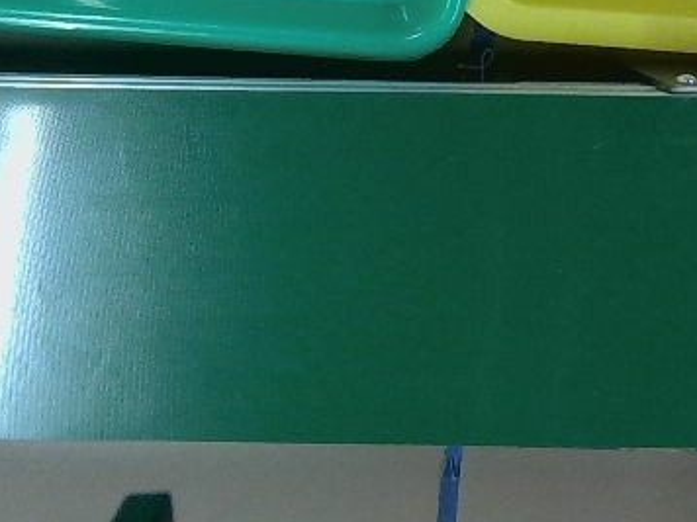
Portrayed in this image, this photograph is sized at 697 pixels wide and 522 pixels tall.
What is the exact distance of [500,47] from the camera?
39.3cm

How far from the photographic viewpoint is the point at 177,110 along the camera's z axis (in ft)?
1.11

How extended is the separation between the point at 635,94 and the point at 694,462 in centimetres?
22.6

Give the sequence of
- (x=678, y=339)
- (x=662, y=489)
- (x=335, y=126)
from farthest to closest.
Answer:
1. (x=662, y=489)
2. (x=678, y=339)
3. (x=335, y=126)

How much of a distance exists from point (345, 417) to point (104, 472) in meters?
0.16

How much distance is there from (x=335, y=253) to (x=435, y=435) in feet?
0.30

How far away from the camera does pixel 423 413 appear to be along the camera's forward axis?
38.2 centimetres

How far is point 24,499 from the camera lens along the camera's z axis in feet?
1.60

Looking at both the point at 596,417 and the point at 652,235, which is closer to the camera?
the point at 652,235

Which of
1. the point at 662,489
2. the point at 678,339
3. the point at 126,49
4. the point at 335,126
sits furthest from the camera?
the point at 662,489

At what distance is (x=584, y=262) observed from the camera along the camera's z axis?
1.168 feet

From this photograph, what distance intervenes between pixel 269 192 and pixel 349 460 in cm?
18.1

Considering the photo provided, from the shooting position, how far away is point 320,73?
0.39 meters

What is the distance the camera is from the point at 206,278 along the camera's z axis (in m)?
0.36

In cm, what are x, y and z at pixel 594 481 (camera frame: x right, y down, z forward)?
(12.7, 11.4, 47.5)

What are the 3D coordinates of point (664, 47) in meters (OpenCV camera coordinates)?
(0.131, -0.088, 0.363)

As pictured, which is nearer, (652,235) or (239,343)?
(652,235)

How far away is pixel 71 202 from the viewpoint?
13.95 inches

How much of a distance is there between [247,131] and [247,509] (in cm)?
23.0

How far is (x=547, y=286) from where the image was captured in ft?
1.18

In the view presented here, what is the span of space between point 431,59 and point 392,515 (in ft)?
0.79

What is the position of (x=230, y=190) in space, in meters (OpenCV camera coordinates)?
(-0.046, -0.027, 0.350)

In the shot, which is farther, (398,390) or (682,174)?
(398,390)
